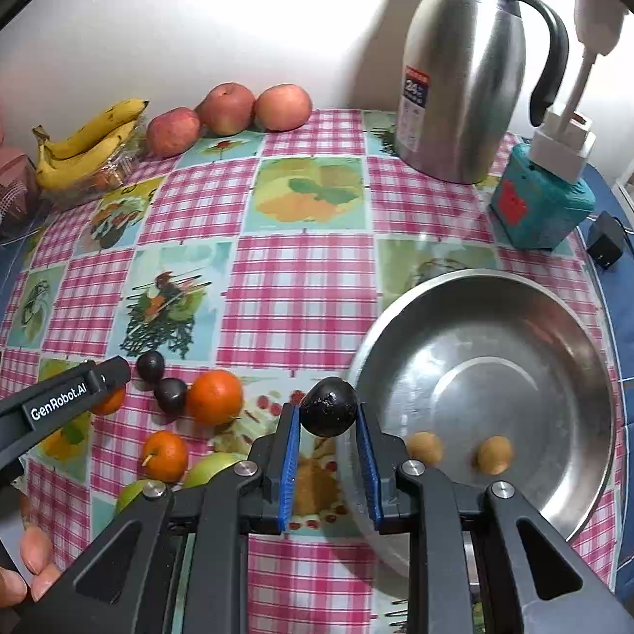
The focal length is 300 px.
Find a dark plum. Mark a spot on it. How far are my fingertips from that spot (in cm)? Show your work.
Where the fingertips would meet: at (326, 418), depth ≈ 12.9 cm
Dark plum: at (328, 407), depth ≈ 11.3 cm
Forward = object depth - fingertip depth = 11.3 - 12.9 = -1.6 cm
Right of the fingertips ≈ 0.1 cm
Down from the fingertips ≈ -0.9 cm
Distance = sqrt(forward^2 + right^2 + down^2) = sqrt((-1.6)^2 + 0.1^2 + (-0.9)^2) = 1.8 cm
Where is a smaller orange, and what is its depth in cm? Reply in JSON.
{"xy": [163, 454], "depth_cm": 16.8}
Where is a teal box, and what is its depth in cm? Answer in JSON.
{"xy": [540, 205], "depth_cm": 18.7}
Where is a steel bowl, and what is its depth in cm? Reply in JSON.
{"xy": [570, 350], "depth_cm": 18.9}
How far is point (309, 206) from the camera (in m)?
0.265
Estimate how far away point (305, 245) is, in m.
0.250
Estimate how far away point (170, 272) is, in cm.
25.0
